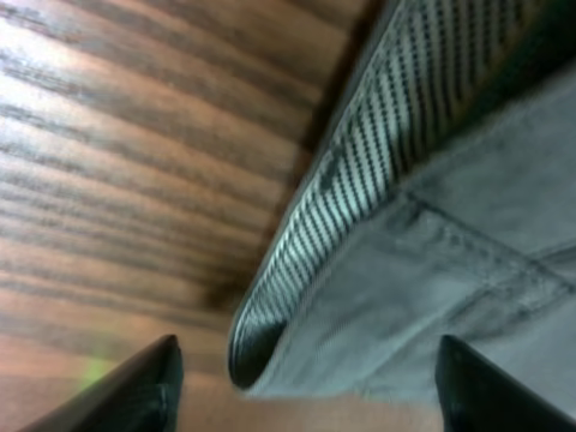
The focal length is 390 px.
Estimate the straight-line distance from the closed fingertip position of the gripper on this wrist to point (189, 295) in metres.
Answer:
0.03

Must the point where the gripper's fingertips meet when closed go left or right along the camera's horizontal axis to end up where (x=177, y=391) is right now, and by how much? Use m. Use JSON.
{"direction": "left", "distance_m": 0.031}

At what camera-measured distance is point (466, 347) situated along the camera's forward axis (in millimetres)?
81

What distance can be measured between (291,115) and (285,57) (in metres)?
0.01

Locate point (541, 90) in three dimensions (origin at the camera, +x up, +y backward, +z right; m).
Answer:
(0.021, -0.063, 0.043)

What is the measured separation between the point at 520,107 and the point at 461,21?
2.0cm

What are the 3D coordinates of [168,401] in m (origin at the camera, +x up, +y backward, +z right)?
(-0.041, -0.087, -0.026)

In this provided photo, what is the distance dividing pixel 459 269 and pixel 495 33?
5.3cm

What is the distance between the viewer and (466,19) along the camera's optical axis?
57 millimetres

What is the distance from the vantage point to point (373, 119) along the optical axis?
6.6cm

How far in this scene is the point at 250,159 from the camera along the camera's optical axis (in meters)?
0.07

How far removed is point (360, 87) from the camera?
63 mm

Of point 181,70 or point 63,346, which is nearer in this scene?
point 181,70

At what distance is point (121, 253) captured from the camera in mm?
90

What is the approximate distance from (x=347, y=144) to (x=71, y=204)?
5.5 cm

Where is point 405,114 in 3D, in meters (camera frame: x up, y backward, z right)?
(0.017, -0.066, 0.020)

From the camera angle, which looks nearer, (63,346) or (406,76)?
(406,76)

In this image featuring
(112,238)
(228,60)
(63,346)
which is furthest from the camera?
(63,346)

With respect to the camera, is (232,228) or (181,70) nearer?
(181,70)

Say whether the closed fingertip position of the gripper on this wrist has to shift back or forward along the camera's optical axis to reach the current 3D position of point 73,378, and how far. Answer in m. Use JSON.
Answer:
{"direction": "forward", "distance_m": 0.033}

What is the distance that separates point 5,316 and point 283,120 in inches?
3.44

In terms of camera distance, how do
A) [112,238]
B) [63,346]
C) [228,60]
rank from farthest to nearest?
[63,346] > [112,238] > [228,60]

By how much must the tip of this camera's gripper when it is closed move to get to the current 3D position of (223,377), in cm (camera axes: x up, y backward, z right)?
(-2.4, -4.5, -2.8)

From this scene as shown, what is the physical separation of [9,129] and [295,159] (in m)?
0.05

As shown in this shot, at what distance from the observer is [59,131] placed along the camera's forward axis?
67 mm

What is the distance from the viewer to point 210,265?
0.10 m

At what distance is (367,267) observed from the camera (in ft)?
0.29
